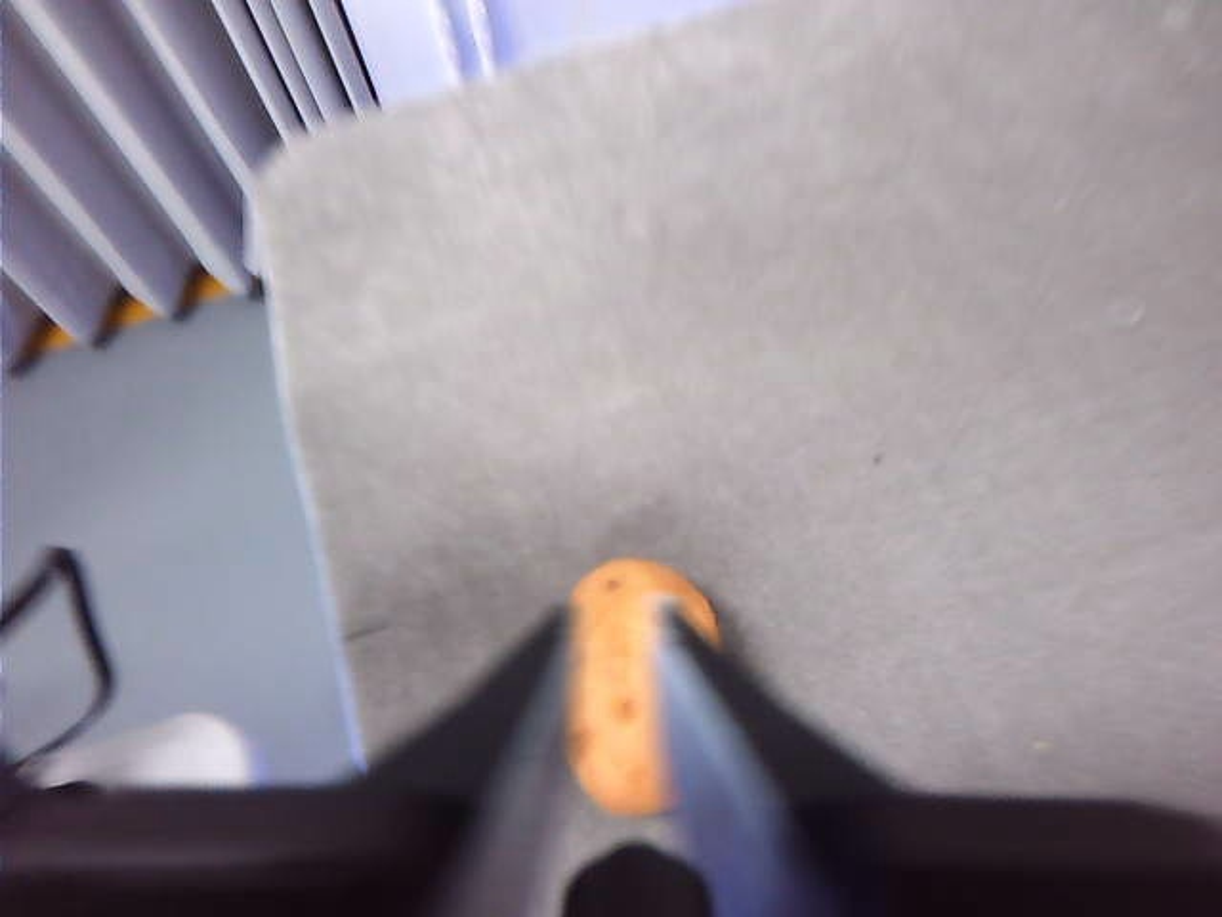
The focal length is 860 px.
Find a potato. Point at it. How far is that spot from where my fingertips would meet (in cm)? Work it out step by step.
Where the fingertips would meet: pixel (633, 662), depth: about 12.3 cm
Potato: pixel (623, 696), depth: about 29.3 cm
Ahead = object depth - fingertip depth = 29.3 - 12.3 = 17.0 cm
Right of the fingertips: about -0.2 cm
Down from the fingertips: about 5.2 cm
Distance = sqrt(ahead^2 + right^2 + down^2) = sqrt(17.0^2 + (-0.2)^2 + 5.2^2) = 17.8 cm
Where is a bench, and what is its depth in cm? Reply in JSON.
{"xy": [860, 384], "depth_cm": 40.7}
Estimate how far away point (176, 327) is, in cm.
145.0
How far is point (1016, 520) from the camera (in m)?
0.367
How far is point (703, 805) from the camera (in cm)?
9.6
